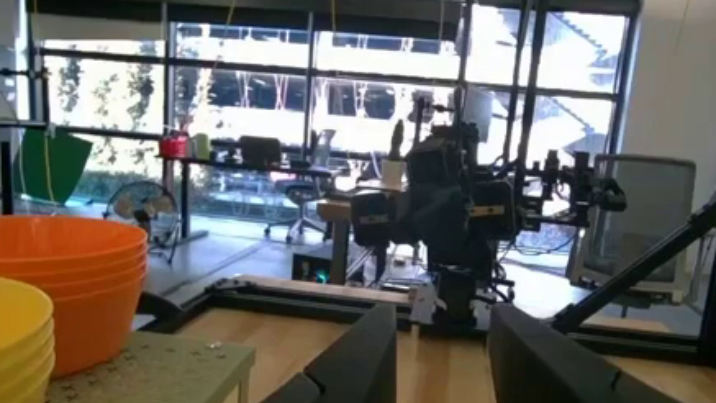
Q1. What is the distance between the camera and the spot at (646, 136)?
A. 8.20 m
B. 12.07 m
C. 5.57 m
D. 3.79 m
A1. D

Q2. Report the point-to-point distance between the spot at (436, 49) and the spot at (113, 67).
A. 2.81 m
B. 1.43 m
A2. A

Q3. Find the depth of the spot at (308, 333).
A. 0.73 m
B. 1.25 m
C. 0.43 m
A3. A

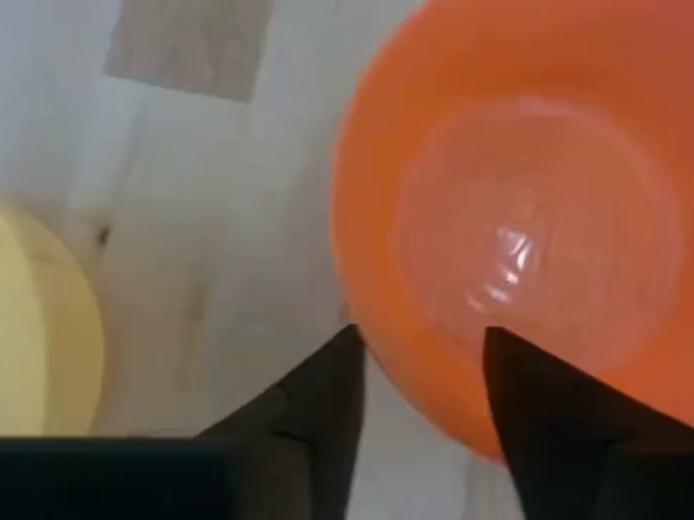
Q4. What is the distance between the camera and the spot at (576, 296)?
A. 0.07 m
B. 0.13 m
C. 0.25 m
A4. B

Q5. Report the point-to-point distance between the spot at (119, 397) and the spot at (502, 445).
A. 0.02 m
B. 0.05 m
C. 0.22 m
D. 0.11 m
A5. D

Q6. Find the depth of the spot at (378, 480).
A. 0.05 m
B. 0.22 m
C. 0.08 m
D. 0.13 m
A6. D

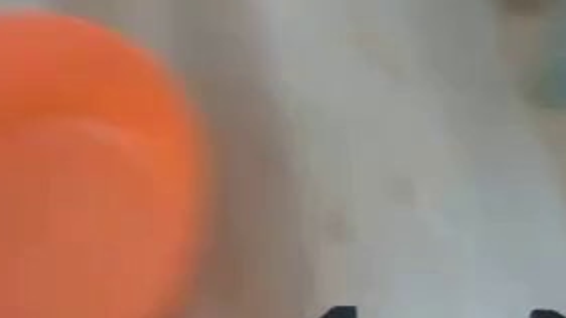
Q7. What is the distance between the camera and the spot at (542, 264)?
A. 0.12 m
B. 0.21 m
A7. B

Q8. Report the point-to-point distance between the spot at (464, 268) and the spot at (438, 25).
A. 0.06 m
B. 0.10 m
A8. B

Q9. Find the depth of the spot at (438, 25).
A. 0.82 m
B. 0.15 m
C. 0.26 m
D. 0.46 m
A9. C

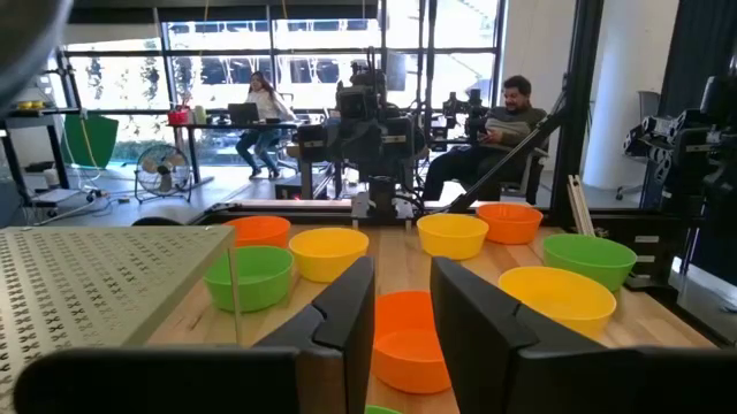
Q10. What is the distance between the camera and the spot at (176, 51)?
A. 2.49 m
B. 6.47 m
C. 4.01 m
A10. C

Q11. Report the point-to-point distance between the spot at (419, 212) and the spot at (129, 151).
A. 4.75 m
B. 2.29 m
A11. A

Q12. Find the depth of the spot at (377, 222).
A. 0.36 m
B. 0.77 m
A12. B

